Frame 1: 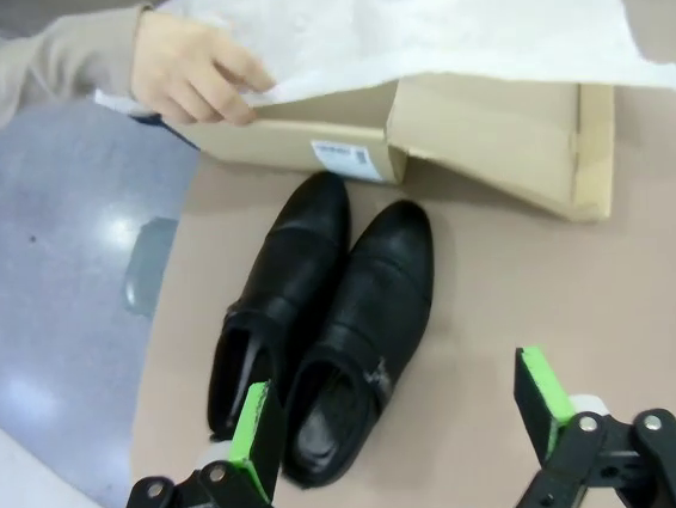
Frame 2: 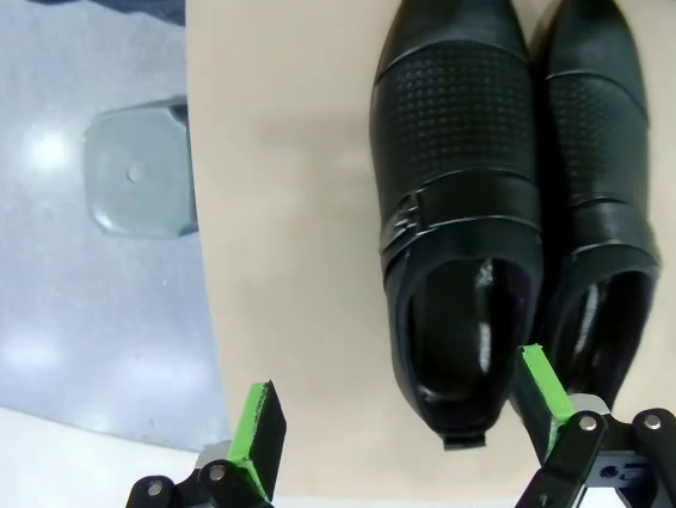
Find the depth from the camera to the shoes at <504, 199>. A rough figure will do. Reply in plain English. Roughly 18 centimetres.
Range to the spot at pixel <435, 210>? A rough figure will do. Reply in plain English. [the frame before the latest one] Depth: 42 centimetres.
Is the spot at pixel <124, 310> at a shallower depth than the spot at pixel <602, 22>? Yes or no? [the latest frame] No
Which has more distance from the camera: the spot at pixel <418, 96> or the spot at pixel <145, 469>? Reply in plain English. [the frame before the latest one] The farther one is the spot at pixel <145, 469>.
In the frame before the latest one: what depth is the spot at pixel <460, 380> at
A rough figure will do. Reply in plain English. Around 39 centimetres.
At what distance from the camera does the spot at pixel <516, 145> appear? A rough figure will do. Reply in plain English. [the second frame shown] Close to 19 centimetres.
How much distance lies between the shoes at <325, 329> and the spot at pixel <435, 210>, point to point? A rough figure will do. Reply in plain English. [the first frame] Estimated: 17 centimetres.
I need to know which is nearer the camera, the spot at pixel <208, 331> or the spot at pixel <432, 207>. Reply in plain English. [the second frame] The spot at pixel <432, 207> is the nearer one.
